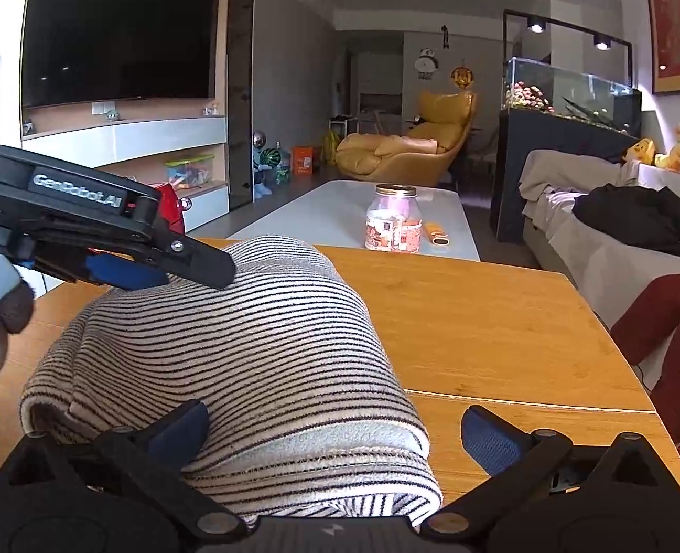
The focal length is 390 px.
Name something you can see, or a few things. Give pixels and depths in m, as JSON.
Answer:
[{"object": "jar", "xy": [393, 219], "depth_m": 0.786}, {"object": "striped garment", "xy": [245, 349], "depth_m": 0.147}, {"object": "wooden table", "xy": [502, 328], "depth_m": 0.306}]

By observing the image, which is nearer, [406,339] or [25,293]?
[25,293]

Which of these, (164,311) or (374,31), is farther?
(374,31)

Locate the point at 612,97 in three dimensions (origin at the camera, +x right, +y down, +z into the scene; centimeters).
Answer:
(181.6, -126.1, 196.5)

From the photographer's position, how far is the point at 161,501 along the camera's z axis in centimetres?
5.8

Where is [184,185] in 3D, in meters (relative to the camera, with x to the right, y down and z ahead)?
(-1.056, -0.637, 2.492)

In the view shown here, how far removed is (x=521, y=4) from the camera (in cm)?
353.6

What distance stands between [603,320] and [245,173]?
273.8 centimetres

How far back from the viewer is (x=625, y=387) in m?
0.226

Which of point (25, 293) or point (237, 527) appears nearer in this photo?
point (237, 527)

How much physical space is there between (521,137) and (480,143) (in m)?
2.973

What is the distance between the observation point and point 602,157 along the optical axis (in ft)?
6.527

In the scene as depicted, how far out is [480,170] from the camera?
454.7cm

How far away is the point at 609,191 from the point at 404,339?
1.381 metres

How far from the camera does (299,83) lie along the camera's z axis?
4.357m

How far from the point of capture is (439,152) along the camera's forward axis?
7.701ft

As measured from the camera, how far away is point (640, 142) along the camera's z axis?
179.8 centimetres

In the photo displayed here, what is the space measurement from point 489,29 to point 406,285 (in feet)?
19.095
